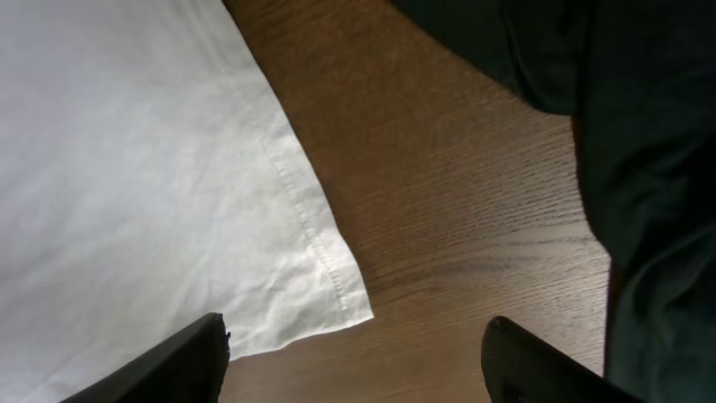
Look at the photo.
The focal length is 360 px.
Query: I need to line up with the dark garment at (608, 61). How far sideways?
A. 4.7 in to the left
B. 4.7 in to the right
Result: B
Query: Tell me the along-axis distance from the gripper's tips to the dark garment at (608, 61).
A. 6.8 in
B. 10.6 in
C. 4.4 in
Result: C
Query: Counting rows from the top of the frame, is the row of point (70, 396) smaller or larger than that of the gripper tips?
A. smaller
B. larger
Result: B
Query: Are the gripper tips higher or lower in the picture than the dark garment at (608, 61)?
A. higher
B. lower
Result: B
